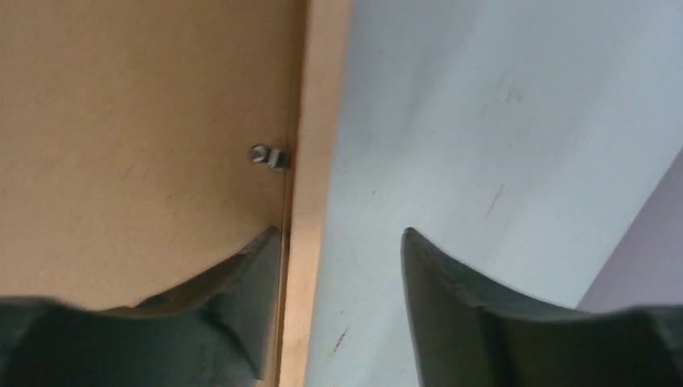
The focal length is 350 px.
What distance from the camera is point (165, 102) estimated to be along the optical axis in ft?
0.390

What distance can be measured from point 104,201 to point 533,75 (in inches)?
8.96

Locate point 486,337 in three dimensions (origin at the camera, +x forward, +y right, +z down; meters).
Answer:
(0.063, 0.026, 0.026)

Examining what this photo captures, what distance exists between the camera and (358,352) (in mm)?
238

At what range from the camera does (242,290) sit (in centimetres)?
9.0

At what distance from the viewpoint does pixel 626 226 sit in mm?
377

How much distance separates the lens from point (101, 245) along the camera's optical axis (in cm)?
12.7

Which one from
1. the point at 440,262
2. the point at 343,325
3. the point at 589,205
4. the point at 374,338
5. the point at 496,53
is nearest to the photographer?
the point at 440,262

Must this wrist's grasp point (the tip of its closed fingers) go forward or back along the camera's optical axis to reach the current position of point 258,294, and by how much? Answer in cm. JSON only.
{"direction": "back", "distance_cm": 4.3}

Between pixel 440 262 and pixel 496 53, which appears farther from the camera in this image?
pixel 496 53

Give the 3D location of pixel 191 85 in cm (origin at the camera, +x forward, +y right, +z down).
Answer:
(12.0, -5.3, -3.8)

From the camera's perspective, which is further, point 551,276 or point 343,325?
point 551,276

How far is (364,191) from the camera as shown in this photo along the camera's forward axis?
181mm

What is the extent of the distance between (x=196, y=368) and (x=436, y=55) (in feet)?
0.531

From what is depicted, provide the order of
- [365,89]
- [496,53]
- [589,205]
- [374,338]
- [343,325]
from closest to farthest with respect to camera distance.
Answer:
1. [365,89]
2. [496,53]
3. [343,325]
4. [374,338]
5. [589,205]

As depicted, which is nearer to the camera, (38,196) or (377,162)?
(38,196)

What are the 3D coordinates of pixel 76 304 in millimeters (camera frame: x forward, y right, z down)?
(132, -103, 43)

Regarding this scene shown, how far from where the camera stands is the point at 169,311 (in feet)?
0.207

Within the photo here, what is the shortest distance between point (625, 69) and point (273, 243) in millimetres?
284

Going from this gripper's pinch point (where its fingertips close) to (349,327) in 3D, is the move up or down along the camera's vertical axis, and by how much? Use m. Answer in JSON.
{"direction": "down", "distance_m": 0.069}

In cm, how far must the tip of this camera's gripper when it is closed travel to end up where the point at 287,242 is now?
2.7

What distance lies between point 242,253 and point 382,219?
0.101 m

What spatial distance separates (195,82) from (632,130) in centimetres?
34.5

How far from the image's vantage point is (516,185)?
24.5 centimetres

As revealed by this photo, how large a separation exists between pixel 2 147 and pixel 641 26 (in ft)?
1.151

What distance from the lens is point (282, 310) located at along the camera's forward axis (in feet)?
0.581

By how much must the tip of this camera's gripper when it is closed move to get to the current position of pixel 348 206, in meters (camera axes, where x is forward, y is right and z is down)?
(0.030, 0.004, -0.010)
